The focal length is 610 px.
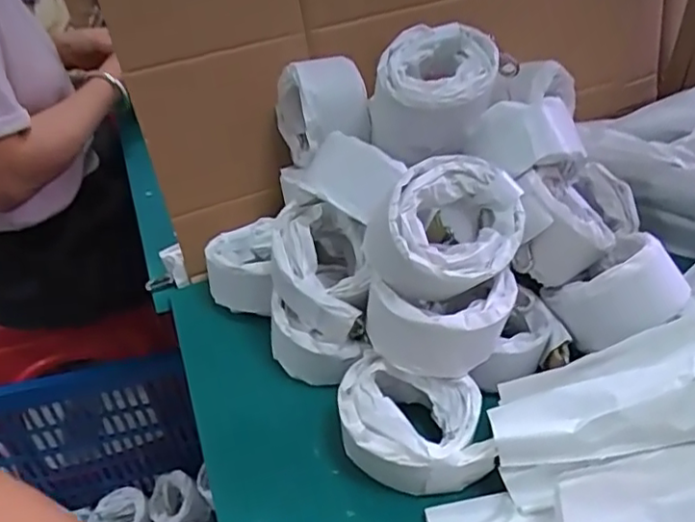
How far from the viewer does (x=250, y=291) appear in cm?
52.1

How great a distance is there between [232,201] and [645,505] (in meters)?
0.417

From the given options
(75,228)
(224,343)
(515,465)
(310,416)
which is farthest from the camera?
(75,228)

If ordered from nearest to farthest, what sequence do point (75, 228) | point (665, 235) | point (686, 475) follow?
point (686, 475), point (665, 235), point (75, 228)

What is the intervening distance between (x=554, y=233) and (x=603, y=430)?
0.136m

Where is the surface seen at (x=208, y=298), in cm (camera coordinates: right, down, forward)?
(-13.1, 3.5, 57.0)

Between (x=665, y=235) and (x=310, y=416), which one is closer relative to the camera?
(x=310, y=416)

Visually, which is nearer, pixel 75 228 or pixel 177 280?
pixel 177 280

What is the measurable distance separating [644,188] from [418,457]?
0.355 m

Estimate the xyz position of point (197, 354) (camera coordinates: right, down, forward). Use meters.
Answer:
(-0.130, 0.082, 0.527)

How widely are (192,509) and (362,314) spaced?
0.789m

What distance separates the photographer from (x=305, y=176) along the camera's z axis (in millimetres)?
491

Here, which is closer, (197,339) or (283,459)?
(283,459)

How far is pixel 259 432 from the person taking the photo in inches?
18.31

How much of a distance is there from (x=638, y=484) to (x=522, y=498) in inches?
2.86

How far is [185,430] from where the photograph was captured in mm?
1052

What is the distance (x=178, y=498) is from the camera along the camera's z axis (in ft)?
3.598

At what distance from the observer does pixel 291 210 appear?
472mm

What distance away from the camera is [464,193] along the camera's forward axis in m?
0.410

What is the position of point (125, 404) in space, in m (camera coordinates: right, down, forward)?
(-0.365, 0.235, 0.996)

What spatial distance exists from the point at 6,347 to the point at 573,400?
0.912 m

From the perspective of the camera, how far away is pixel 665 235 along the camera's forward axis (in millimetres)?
589

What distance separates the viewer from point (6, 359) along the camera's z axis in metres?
0.986
